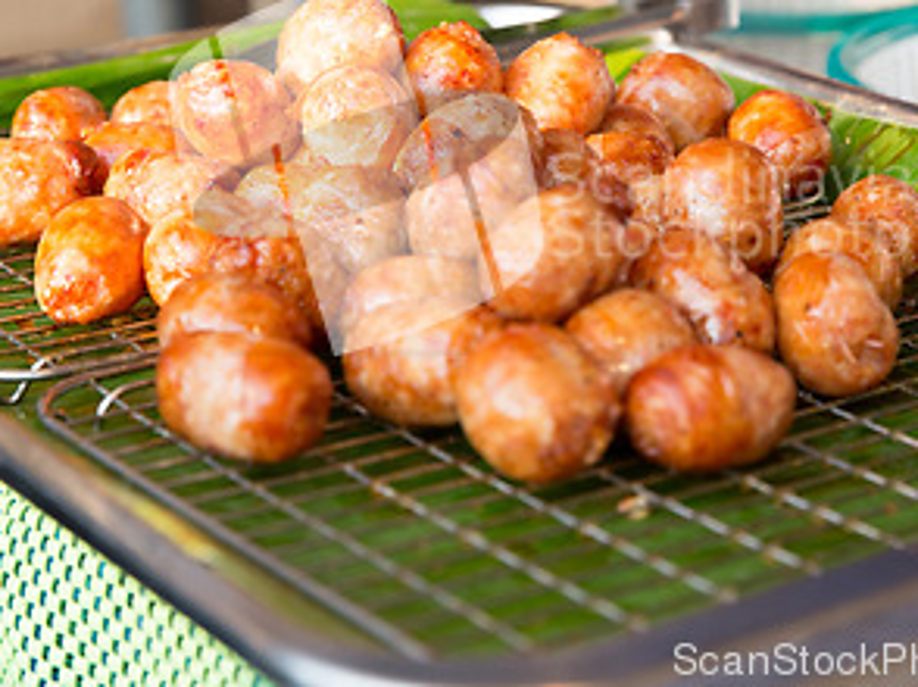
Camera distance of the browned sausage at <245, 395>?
65 centimetres
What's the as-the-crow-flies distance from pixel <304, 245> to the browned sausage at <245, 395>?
7 centimetres
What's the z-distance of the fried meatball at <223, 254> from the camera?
72 centimetres
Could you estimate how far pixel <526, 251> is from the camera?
69 centimetres
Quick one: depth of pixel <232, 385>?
65 centimetres
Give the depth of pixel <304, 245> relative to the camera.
72 centimetres
